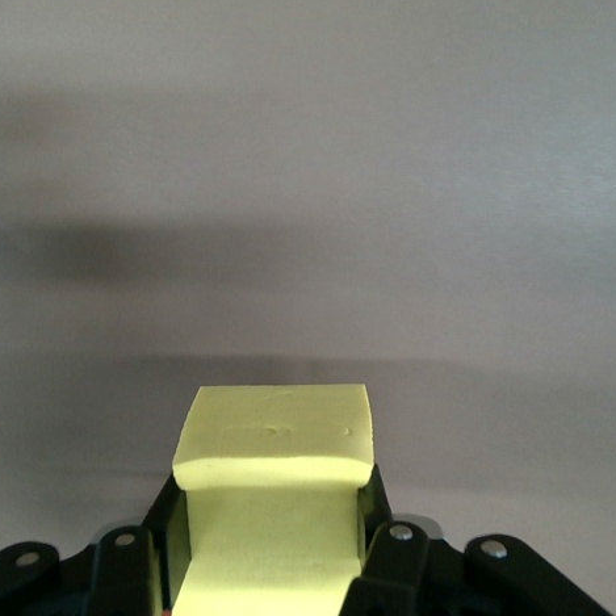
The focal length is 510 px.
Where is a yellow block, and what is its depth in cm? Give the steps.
Location: (272, 464)
Endpoints: (188, 500), (356, 500)
Apparent size = 356 - 188 = 168 px
Actual size ~ 4.6 cm
Depth = focal length * actual size / apparent size = 510 * 4.6 / 168 = 14.0 cm
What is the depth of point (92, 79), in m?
0.245
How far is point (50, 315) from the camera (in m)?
0.268
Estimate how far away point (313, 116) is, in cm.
23.8
